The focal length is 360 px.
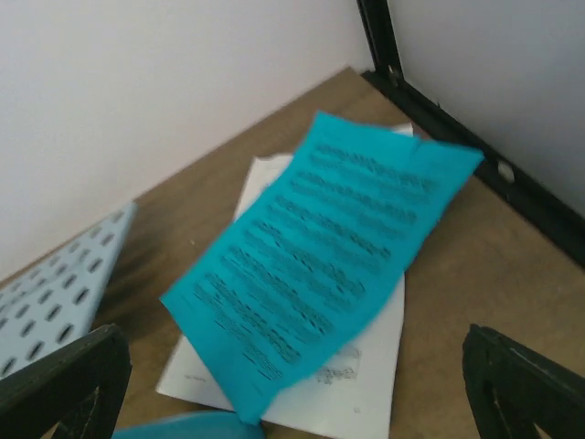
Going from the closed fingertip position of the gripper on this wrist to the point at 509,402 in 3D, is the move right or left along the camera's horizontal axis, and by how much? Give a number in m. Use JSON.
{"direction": "right", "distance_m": 0.046}

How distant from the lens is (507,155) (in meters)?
0.38

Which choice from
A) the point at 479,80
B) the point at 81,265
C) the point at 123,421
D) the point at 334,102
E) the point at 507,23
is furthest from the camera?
the point at 334,102

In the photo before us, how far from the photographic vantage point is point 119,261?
1.606 ft

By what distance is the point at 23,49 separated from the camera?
0.41 meters

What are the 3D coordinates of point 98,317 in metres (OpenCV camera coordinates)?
(-0.239, 0.122, 0.439)

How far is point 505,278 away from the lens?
26.5 cm

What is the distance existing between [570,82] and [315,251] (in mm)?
242

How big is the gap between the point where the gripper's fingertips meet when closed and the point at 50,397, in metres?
0.06

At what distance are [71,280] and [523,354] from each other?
1.429 feet

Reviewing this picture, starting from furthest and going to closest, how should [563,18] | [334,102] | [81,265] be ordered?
1. [334,102]
2. [81,265]
3. [563,18]

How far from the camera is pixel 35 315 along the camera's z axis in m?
0.39

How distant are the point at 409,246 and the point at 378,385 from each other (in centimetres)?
11.5

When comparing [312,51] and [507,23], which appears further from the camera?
[312,51]

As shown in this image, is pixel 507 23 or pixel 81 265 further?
pixel 81 265

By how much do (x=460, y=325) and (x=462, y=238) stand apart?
75 mm

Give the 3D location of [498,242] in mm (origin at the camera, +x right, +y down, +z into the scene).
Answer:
(166, 19, 283)

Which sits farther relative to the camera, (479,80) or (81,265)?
(81,265)

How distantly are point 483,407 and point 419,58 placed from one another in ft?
1.56

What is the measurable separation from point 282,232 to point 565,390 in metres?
0.33

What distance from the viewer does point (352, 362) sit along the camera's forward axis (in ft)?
0.90

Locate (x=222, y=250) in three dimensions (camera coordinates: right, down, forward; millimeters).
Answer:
(-78, 35, 410)

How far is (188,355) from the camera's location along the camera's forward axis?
34.1 centimetres

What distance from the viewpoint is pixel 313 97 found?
52.1 cm

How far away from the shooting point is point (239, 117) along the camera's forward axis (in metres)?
0.54

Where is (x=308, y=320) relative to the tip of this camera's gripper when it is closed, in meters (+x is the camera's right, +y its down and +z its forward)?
(0.014, 0.054, 0.217)

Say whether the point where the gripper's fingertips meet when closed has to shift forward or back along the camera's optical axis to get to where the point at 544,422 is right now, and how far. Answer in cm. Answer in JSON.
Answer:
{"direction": "back", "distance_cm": 3.0}
